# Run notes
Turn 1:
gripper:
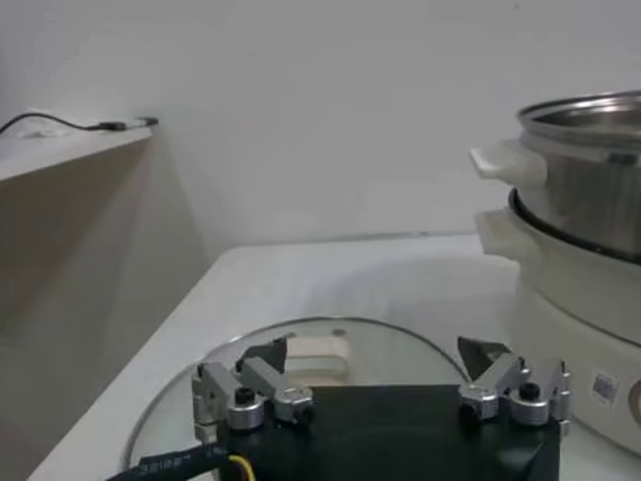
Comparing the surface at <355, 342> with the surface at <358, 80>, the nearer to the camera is the surface at <355, 342>.
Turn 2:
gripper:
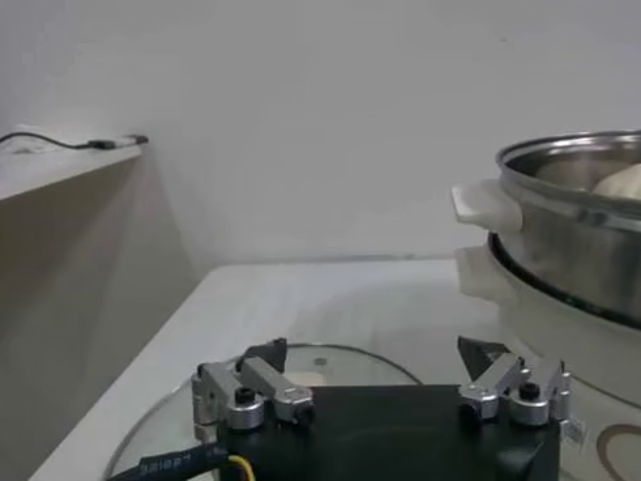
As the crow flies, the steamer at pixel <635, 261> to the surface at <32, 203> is 87 centimeters.
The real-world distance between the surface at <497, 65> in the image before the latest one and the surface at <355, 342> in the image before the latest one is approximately 43 centimeters.
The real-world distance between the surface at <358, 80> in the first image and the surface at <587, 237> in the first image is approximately 45 centimeters.
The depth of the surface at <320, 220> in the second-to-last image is 72 centimeters.
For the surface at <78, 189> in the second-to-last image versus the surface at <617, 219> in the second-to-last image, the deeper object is the surface at <78, 189> in the second-to-last image.
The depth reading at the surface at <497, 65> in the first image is 58 centimeters.
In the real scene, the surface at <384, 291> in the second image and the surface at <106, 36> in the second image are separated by 56 centimeters, point to point.
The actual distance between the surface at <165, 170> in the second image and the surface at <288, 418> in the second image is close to 64 centimeters.
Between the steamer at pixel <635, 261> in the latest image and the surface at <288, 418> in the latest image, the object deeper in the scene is the steamer at pixel <635, 261> in the latest image.
